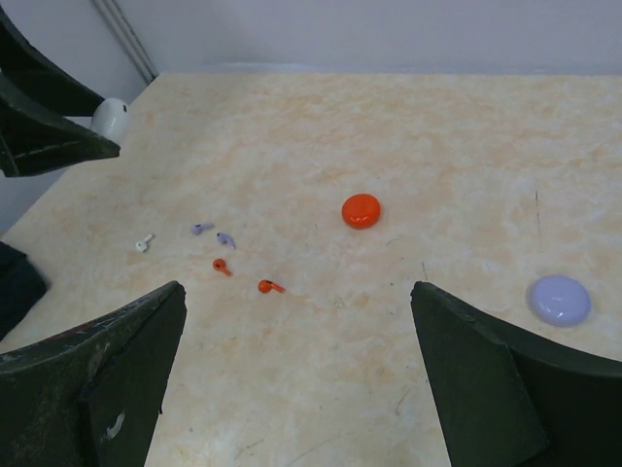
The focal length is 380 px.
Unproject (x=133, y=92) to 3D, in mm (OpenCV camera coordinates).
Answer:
(-435, -352, 926)

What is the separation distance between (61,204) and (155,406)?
71.5 cm

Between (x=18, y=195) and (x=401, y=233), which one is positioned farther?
(x=18, y=195)

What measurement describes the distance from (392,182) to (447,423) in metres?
0.427

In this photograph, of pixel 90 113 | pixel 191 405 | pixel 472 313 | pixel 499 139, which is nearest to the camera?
pixel 472 313

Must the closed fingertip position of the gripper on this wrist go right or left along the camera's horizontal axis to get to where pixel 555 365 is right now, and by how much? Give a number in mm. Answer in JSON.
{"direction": "right", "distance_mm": 48}

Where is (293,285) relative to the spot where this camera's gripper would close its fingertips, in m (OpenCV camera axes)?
(-0.018, 0.039, 0.310)

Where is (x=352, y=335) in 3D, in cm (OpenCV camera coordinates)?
(4.4, 10.4, 40.4)

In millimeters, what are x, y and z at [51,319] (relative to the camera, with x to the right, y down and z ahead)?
(-366, 117, 533)

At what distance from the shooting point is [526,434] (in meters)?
0.073

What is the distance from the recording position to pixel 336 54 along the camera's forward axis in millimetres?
696

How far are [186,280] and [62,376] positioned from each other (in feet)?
1.479

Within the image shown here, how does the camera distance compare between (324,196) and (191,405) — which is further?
(324,196)

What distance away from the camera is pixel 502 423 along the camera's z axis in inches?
3.20

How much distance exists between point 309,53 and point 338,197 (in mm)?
357

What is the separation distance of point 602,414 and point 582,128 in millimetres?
548

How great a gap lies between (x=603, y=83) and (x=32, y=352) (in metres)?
0.677

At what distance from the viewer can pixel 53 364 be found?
73 mm

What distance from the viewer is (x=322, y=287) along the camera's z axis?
1.465 feet

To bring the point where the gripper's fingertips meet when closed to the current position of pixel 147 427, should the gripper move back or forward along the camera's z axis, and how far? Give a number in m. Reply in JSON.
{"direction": "back", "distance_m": 0.035}

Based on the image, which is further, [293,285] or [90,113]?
[293,285]

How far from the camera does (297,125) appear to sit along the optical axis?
2.113ft

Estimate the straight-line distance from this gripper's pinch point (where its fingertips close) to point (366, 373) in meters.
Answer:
0.262

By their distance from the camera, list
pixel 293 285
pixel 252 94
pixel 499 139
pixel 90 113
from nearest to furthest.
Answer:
pixel 90 113, pixel 293 285, pixel 499 139, pixel 252 94

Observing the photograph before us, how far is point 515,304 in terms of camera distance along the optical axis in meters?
0.377

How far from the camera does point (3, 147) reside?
0.281 m

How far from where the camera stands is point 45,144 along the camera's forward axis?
0.999 ft
